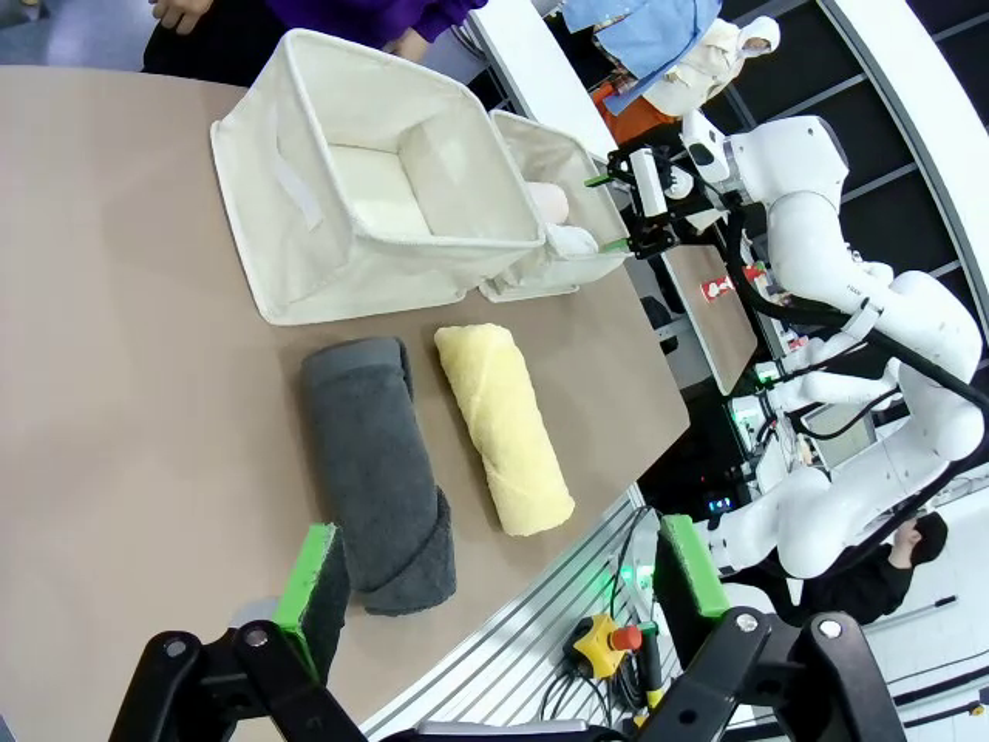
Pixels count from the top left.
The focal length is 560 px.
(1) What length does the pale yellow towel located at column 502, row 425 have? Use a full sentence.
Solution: The physical length of the pale yellow towel located at column 502, row 425 comes to roughly 21.4 cm.
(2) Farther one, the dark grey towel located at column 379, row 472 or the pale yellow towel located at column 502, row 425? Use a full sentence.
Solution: Between the dark grey towel located at column 379, row 472 and the pale yellow towel located at column 502, row 425, the object deeper in the scene is the pale yellow towel.
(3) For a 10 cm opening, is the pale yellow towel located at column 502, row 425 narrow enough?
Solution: yes
